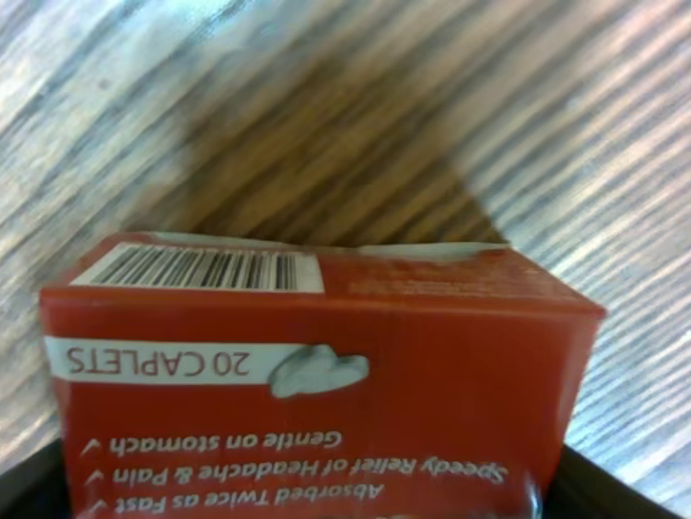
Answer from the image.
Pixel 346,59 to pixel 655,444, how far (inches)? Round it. about 4 inches
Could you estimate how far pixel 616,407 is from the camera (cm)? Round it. about 11 centimetres
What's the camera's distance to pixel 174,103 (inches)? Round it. about 3 inches
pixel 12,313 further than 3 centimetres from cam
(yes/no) yes
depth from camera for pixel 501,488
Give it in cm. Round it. about 7 centimetres
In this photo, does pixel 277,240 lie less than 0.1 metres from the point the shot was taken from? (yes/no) yes
